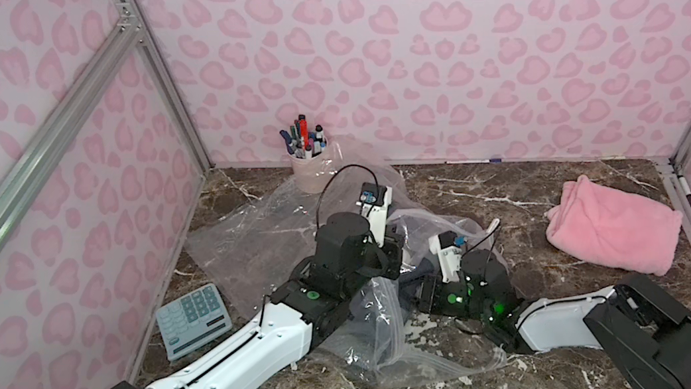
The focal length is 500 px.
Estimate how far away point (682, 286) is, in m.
1.012
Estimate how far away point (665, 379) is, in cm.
50.2
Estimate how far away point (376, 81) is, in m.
1.097
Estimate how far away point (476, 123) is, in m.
1.188
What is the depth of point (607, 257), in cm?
101.8
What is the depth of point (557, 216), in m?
1.091
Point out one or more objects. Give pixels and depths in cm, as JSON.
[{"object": "pink fluffy blanket", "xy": [602, 225], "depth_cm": 106.2}]
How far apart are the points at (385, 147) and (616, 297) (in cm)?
77.4
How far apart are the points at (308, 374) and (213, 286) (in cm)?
28.1
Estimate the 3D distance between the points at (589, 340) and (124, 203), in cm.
85.9
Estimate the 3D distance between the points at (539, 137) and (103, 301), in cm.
99.3
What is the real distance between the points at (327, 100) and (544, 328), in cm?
71.5
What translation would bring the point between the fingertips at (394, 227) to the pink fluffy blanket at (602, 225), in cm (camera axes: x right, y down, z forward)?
43.4, 0.6, 22.1
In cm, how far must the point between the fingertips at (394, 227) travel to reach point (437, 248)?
9.2
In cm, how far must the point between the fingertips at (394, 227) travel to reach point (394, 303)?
12.9
